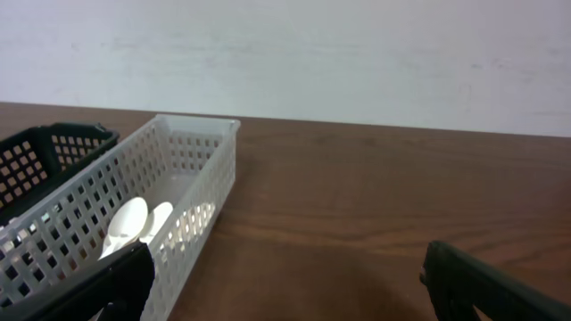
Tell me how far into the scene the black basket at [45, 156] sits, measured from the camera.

Roughly 37.3 centimetres.

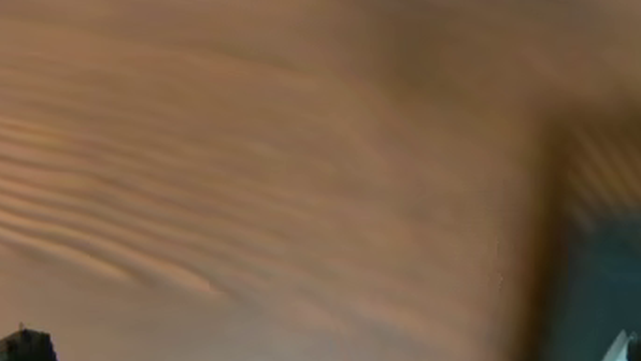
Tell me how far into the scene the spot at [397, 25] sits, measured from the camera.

Roughly 36.6 centimetres.

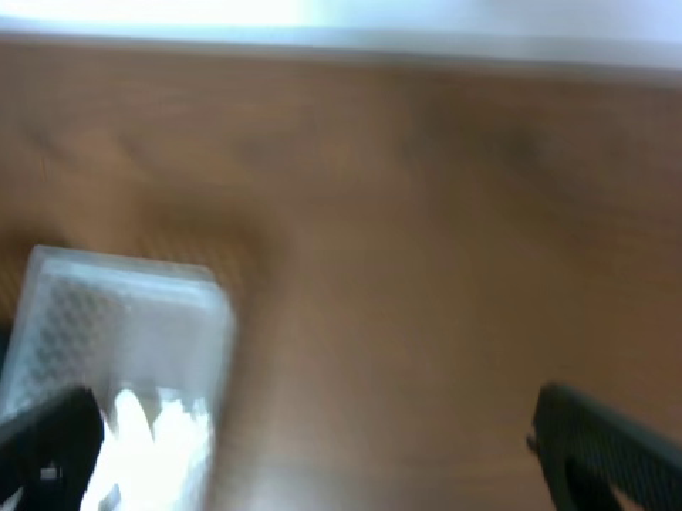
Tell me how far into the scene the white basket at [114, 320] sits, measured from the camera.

Roughly 37.0 centimetres.

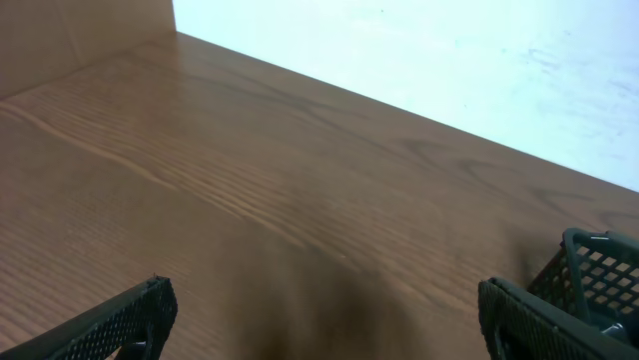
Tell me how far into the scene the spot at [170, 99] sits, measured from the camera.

Roughly 49.5 centimetres.

